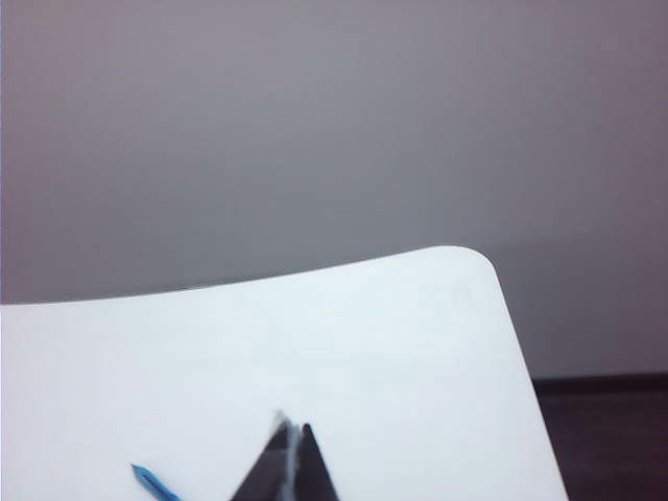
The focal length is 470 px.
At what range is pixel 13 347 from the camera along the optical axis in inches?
19.34

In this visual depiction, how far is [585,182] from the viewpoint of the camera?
2.500 feet

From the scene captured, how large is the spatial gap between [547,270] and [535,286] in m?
0.041

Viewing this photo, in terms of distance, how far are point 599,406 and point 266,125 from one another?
3.045 ft

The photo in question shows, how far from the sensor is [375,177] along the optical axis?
2.608 feet

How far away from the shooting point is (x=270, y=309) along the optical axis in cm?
46.5

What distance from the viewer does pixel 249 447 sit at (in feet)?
1.124

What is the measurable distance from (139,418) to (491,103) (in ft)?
2.003

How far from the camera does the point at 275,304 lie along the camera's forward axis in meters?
0.471

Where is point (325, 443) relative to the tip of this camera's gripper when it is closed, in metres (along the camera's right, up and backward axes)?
(-0.002, -0.099, -0.239)

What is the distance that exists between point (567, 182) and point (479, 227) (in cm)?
15.4

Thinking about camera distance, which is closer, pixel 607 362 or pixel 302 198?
pixel 302 198

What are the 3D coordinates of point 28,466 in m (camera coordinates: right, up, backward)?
(-0.239, -0.167, -0.364)

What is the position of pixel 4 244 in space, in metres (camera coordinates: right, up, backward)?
(-0.673, 0.009, -0.955)

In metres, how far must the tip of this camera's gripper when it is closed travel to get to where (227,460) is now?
0.275

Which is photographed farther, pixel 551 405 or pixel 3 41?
pixel 551 405

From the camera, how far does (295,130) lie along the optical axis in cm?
75.7

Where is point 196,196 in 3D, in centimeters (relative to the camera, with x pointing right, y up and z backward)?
(-25.6, 9.3, -84.8)

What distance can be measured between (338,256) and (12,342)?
534mm

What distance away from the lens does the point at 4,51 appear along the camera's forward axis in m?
0.710

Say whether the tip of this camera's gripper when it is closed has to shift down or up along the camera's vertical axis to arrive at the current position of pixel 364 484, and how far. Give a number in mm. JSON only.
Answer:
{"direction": "down", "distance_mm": 114}

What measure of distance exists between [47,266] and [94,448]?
2.465 feet

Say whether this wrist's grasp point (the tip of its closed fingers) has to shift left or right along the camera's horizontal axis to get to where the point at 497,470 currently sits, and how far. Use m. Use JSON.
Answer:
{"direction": "right", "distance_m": 0.106}

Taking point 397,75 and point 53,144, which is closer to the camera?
point 397,75

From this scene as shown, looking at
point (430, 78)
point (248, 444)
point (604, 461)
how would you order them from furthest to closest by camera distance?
1. point (604, 461)
2. point (430, 78)
3. point (248, 444)

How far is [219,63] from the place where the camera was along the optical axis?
70.1 cm

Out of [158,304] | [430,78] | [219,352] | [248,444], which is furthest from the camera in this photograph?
[430,78]
